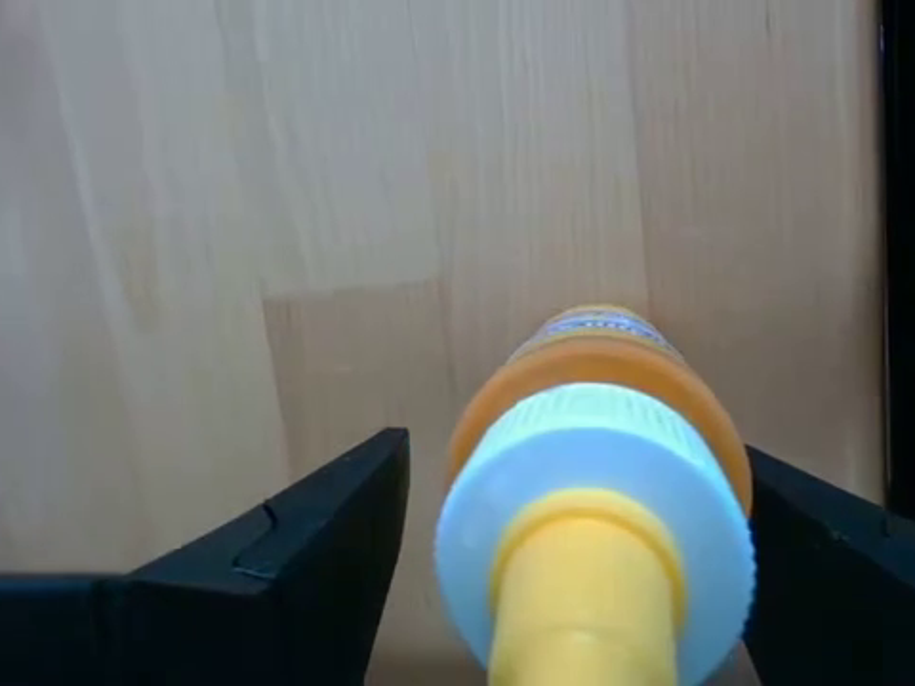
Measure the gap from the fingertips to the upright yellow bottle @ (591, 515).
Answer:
about 55 mm
